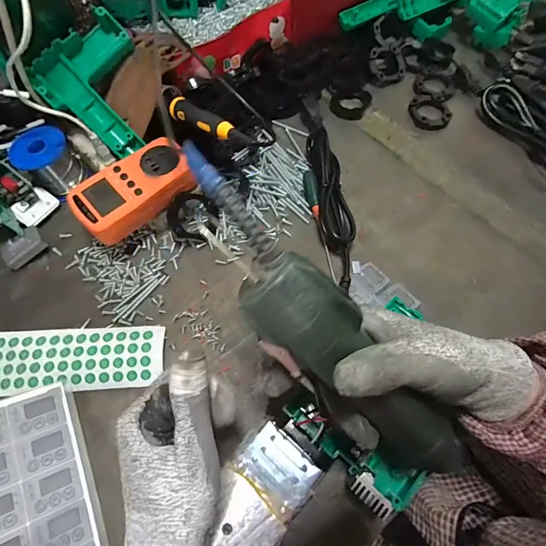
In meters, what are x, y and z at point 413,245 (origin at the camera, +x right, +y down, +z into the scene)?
(0.157, -0.031, 0.401)

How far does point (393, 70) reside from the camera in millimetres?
530

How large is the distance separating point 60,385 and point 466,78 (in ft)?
2.049

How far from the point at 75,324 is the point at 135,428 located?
0.205m

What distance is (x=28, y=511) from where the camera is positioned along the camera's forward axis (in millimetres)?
288

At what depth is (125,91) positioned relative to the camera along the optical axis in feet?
1.370

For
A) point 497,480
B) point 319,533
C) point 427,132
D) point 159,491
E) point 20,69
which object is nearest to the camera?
point 159,491

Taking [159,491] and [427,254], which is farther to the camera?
[427,254]

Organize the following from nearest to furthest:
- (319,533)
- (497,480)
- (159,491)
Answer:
(159,491)
(319,533)
(497,480)

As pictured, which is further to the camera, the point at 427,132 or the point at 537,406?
the point at 427,132

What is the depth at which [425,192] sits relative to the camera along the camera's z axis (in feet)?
1.396

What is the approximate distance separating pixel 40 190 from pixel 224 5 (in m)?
0.337

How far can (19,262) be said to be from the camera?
39.4cm

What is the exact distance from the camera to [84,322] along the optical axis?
37.1 cm

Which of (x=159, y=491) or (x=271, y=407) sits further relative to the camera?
(x=271, y=407)

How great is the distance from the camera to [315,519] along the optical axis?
295mm

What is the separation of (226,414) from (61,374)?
0.200 meters

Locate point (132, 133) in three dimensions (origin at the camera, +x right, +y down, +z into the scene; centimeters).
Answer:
(-16.2, -16.0, 41.2)

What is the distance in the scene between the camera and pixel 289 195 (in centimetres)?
43.4

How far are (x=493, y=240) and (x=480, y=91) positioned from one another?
0.232 meters

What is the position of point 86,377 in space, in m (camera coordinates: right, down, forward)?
(-0.177, 0.099, 0.341)

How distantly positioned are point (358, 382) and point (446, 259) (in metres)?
0.261

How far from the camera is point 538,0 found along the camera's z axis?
0.486m
